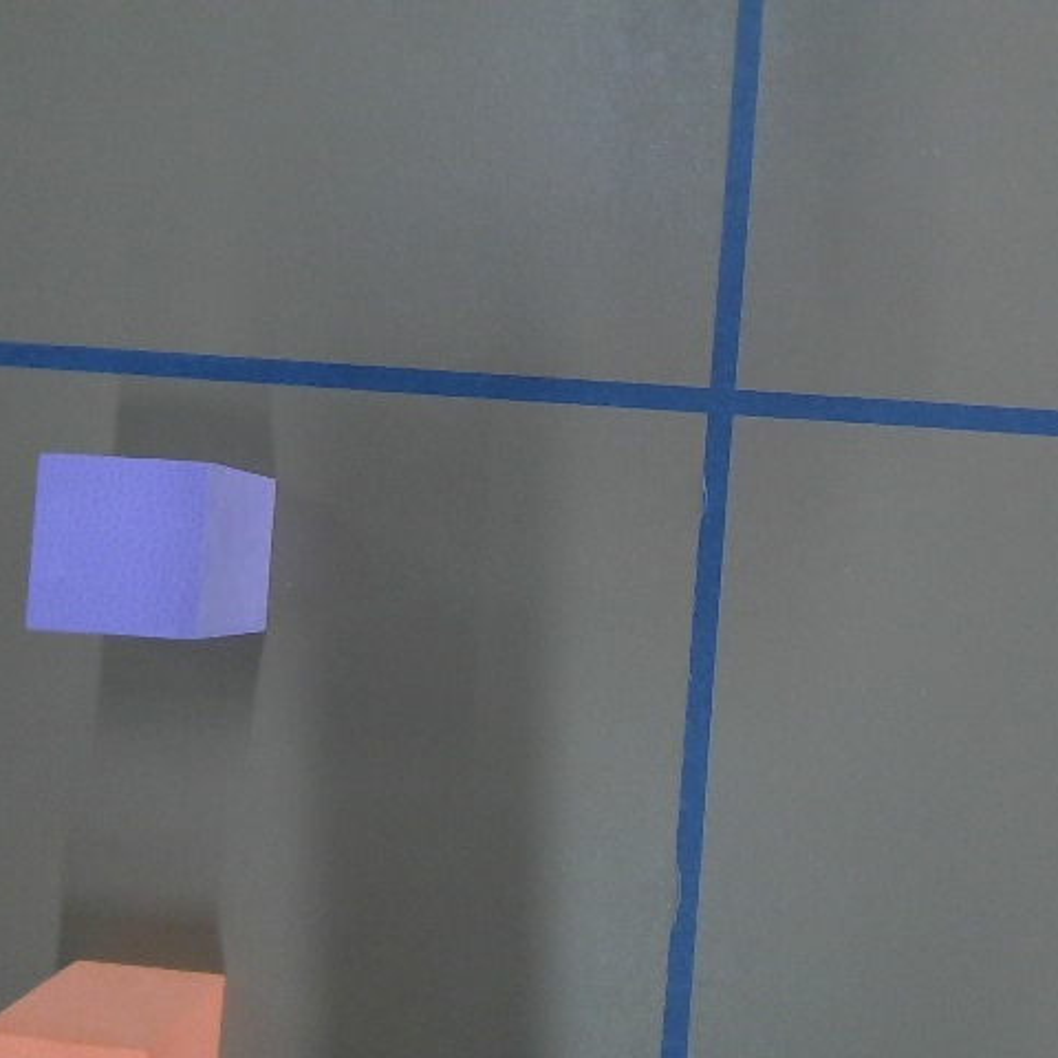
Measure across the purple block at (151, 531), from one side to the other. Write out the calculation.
Real size: about 6.0 cm
Edge pixels: (145, 634), (157, 458)
Size in pixels = sqrt((157 - 145)^2 + (634 - 458)^2) = 176 px
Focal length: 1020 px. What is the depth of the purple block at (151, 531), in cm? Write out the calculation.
Distance from the camera = focal length * real size / size in pixels = 1020 * 6.0 / 176 = 34.8 cm
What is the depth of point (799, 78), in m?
0.406
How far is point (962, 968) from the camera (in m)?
0.394
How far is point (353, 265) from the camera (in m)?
0.409
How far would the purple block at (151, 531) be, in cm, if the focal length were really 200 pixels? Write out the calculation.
Distance from the camera = focal length * real size / size in pixels = 200 * 6.0 / 176 = 6.8 cm
